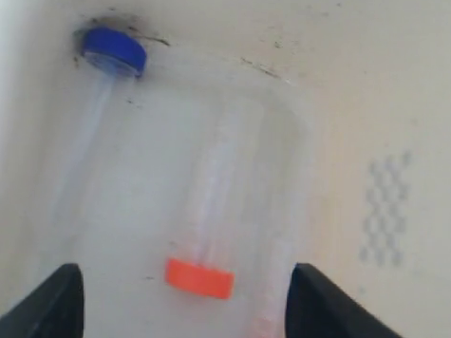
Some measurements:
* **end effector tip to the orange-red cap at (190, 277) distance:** 5.1 inches
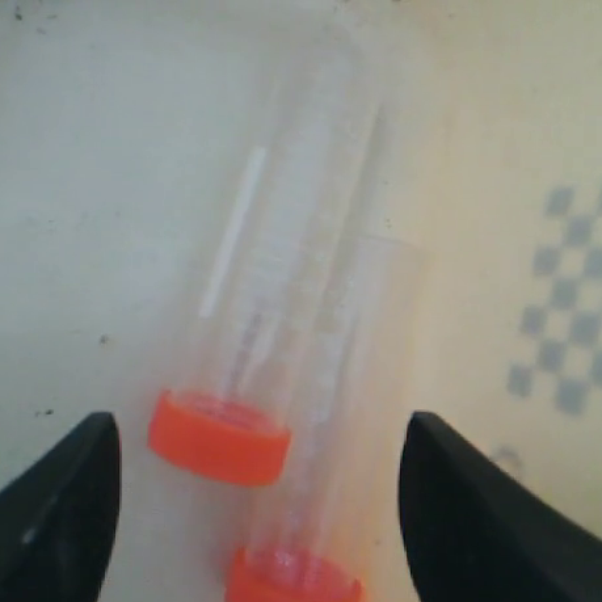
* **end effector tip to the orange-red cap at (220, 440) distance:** 1.8 inches
